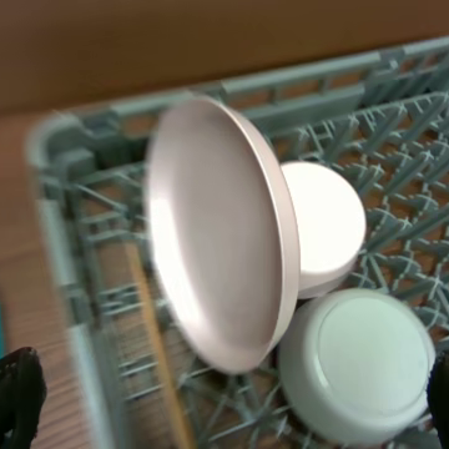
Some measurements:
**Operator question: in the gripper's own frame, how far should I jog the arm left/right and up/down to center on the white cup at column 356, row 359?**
8 centimetres to the right; 13 centimetres down

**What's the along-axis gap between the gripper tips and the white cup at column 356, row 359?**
14 centimetres

